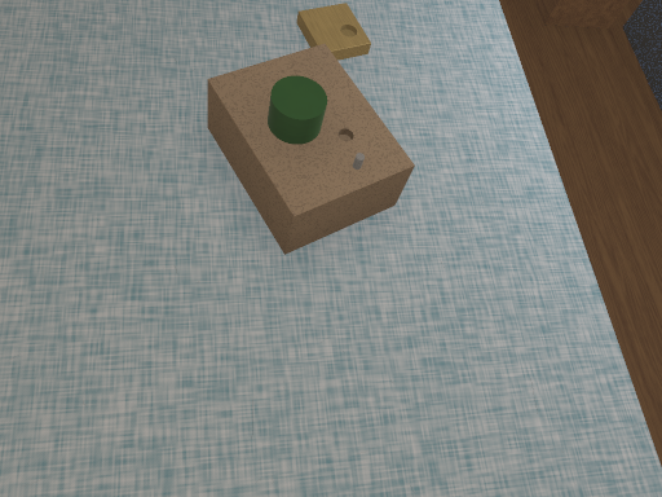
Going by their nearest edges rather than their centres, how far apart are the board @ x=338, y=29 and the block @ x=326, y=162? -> 1.7 inches
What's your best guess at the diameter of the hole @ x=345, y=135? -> 0.6 inches
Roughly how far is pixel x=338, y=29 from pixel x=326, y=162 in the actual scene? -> 9.6 inches
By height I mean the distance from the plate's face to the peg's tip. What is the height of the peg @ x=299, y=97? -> 1.4 inches
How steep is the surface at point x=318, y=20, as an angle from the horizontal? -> 0 deg
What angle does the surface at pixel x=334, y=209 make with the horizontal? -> 90 deg
